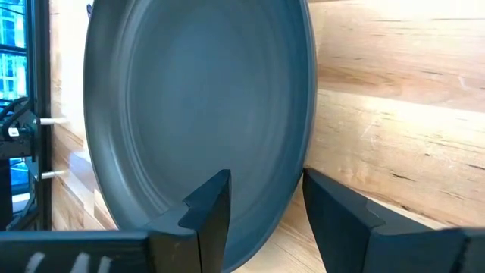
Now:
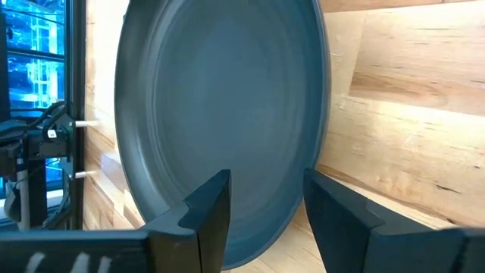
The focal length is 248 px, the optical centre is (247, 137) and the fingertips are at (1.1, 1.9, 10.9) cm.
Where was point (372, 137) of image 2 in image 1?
[334, 128]
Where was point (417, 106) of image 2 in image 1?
[375, 97]
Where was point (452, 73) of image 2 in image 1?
[406, 64]
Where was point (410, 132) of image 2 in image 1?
[368, 122]
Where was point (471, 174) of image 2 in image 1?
[423, 161]
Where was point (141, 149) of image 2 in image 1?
[114, 149]
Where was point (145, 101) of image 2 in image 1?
[118, 100]
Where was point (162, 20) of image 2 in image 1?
[135, 11]
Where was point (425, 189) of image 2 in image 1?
[382, 178]
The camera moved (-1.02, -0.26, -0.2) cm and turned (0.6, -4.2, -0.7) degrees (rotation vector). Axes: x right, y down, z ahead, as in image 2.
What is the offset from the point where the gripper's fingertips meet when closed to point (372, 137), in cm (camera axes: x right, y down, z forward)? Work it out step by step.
Same point in image 1: (334, 128)
Lens distortion: small
With the camera's turn undone = (334, 128) rotated by (-0.6, 4.2, 0.7) degrees = (355, 132)
Parallax in x = 355 - 372 = -17 px
Pixels from centre = 355 - 247 = 108 px
Depth = (focal length · move right - pixels from centre · move ahead) / parallax = (248 · (-1.02) - 108 · (-0.2)) / (-17) = (-252.96 - (-21.6)) / (-17) = -231.36 / (-17) = 13.6 cm
Right of the camera = (x - centre x) · depth / focal length = (372 - 247) · 13.6 / 248 = 6.9 cm
Down from the camera = (y - centre y) · depth / focal length = (137 - 137) · 13.6 / 248 = 0.0 cm
Offset = (right, down, depth) - fingertips = (6.9, 0.0, 13.6) - (1.1, 1.9, 10.9) = (5.8, -1.9, 2.7) cm
Would the fingertips close on that exact spot? no
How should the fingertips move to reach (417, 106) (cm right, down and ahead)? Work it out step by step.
Same point in image 1: (375, 97)
Lens distortion: small, but the shift is too small to rely on once the turn is undone
Estimated depth ≈ 11.5 cm
Right of the camera = (x - centre x) · depth / focal length = (417 - 247) · 11.5 / 248 = 7.9 cm
Down from the camera = (y - centre y) · depth / focal length = (106 - 137) · 11.5 / 248 = -1.4 cm
Offset = (right, down, depth) - fingertips = (7.9, -1.4, 11.5) - (1.1, 1.9, 10.9) = (6.8, -3.3, 0.6) cm
Would the fingertips close on that exact spot? no
